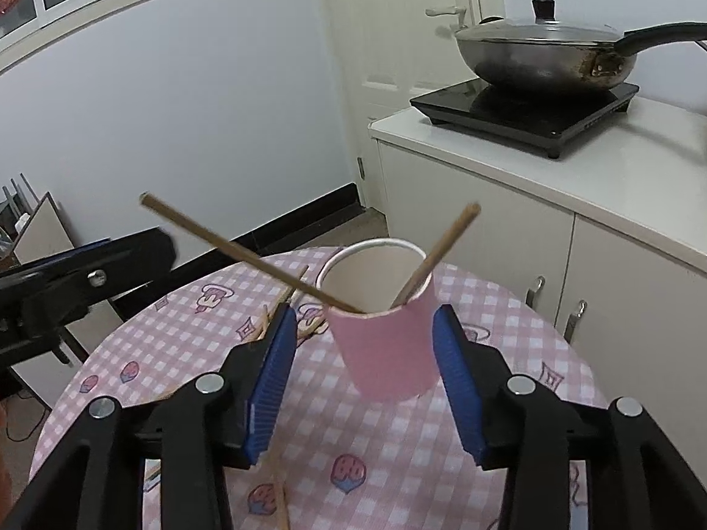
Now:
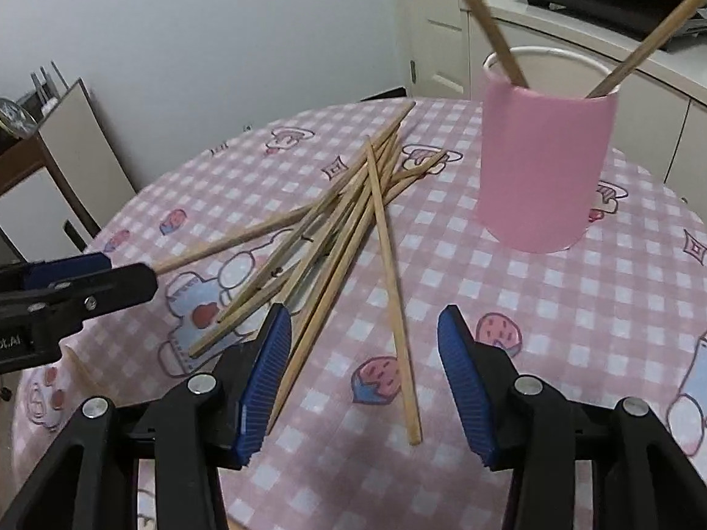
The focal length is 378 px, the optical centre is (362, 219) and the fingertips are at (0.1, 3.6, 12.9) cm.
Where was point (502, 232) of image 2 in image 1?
[363, 387]
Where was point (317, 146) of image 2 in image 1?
[235, 305]
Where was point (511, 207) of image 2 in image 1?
[367, 372]
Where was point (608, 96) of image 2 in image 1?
[407, 304]
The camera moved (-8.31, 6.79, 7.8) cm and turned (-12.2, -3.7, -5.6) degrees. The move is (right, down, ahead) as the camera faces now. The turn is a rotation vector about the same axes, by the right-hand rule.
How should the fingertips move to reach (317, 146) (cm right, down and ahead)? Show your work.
Same point in image 1: (235, 305)
Lens distortion: too large to triangulate
Depth by eye ≈ 36.1 cm
Right of the camera ≈ -4.4 cm
Down from the camera ≈ -7.2 cm
Offset = (right, down, depth) − fingertips = (-4.4, -7.2, 36.1) − (0.1, 3.6, 12.9) = (-4.5, -10.8, 23.2) cm
Between the fingers? no
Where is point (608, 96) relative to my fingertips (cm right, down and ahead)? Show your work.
Same point in image 1: (407, 304)
Lens distortion: too large to triangulate
Depth by eye ≈ 15.2 cm
Right of the camera ≈ 12.3 cm
Down from the camera ≈ -6.1 cm
Offset = (right, down, depth) − fingertips = (12.3, -6.1, 15.2) − (0.1, 3.6, 12.9) = (12.2, -9.7, 2.3) cm
Between the fingers? no
